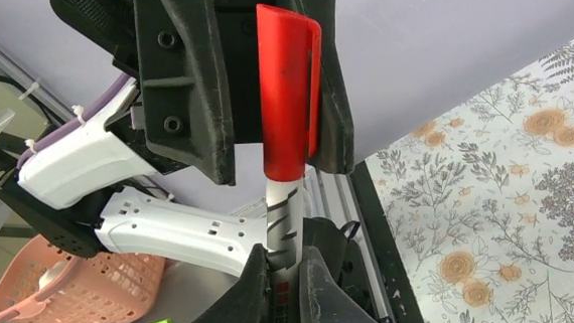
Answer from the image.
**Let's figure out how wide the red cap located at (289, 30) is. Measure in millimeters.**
approx. 14mm

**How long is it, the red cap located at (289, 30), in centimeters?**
approx. 4.2cm

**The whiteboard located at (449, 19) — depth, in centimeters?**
approx. 60.8cm

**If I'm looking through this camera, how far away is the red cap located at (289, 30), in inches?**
approx. 3.8in

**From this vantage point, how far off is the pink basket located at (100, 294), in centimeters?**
approx. 70.0cm

